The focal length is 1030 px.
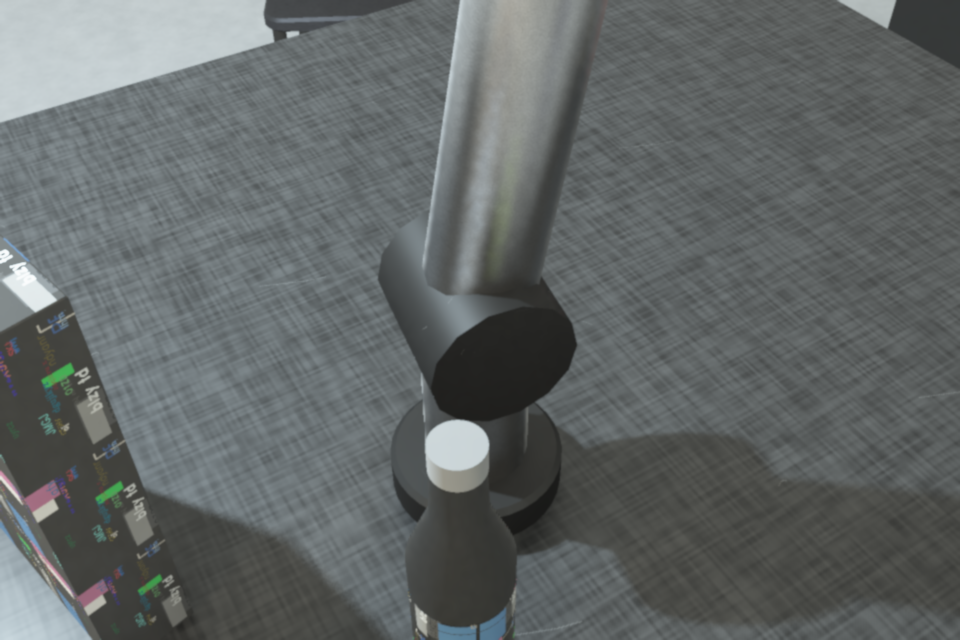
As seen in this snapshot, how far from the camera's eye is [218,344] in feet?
2.799

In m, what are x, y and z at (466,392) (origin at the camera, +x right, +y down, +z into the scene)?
(-0.008, 0.043, 0.609)

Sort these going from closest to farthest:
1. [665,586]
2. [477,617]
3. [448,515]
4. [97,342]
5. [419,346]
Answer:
[448,515] → [477,617] → [419,346] → [665,586] → [97,342]

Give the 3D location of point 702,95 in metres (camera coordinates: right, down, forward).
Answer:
(0.240, -0.242, 1.112)

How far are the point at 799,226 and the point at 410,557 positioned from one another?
572mm

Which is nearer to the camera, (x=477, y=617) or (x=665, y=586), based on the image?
(x=477, y=617)

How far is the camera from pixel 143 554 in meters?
0.610

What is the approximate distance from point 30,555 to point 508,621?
32.3cm

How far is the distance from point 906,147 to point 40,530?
34.53 inches

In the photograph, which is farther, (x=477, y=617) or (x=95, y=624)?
(x=95, y=624)

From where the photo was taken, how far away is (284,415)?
31.45 inches

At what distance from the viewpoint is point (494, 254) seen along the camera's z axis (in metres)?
0.566

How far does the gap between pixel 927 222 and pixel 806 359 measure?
0.229 m

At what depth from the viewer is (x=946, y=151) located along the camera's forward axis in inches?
40.84

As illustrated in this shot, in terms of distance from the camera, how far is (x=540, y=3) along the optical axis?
47.0 cm

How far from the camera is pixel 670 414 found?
797 millimetres

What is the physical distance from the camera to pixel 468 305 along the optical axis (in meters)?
0.582

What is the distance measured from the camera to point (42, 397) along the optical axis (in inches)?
19.48

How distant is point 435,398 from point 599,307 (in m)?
0.313

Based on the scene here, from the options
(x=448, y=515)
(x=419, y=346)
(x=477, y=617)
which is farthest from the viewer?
(x=419, y=346)

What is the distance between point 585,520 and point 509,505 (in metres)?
0.066

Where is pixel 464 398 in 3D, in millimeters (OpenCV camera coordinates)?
(-9, 47, 612)
